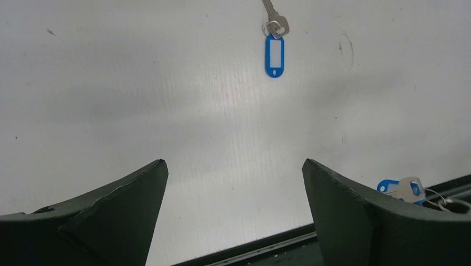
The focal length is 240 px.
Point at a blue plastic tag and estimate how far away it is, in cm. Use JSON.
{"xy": [274, 44], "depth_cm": 27.0}
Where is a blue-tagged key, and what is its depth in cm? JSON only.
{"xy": [404, 189], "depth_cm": 37.9}
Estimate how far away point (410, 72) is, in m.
0.335
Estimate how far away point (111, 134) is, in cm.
24.5
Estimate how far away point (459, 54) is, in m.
0.352
